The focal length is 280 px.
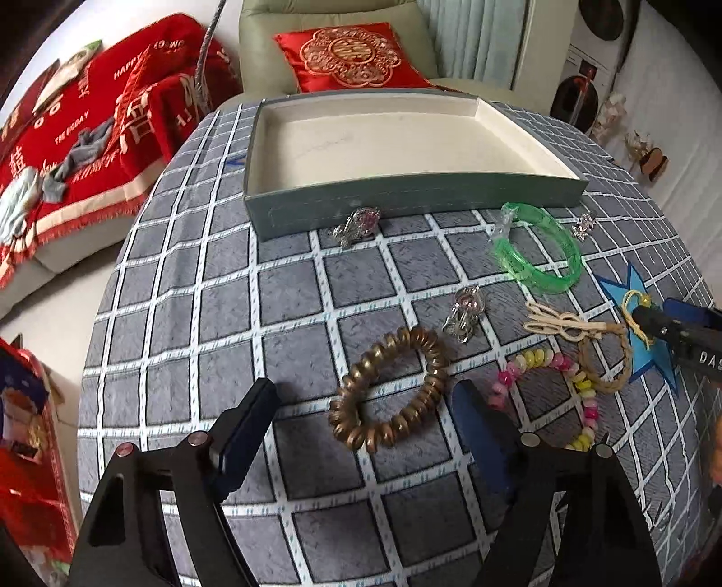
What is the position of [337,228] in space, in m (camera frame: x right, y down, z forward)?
(-0.016, -0.047, 0.160)

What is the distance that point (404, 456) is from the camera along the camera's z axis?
0.346 feet

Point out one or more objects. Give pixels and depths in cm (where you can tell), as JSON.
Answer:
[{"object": "green bangle", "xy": [537, 249]}, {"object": "pink-yellow bead bracelet", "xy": [555, 392]}, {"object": "braided straw ring", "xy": [603, 361]}, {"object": "bronze spiral bracelet", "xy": [391, 390]}, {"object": "empty grey-green box", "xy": [405, 198], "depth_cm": 16.5}]

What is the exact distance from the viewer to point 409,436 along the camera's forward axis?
0.11 meters

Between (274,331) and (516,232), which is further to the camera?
(516,232)

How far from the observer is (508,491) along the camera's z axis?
0.06m

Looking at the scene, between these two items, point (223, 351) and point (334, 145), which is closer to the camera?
point (223, 351)

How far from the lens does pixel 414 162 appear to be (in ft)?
0.70

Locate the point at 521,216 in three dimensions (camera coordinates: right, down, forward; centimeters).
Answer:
(12.1, -7.2, 18.2)

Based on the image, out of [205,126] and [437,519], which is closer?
[437,519]

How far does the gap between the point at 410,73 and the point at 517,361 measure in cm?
91.8

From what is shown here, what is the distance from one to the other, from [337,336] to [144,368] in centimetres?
11.7

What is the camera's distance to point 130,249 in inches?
6.50

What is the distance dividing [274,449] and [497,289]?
0.475 feet

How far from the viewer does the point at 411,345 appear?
0.12 metres

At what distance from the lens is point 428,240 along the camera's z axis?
0.17 metres

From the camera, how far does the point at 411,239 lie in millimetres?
169

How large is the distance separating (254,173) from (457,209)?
148 mm
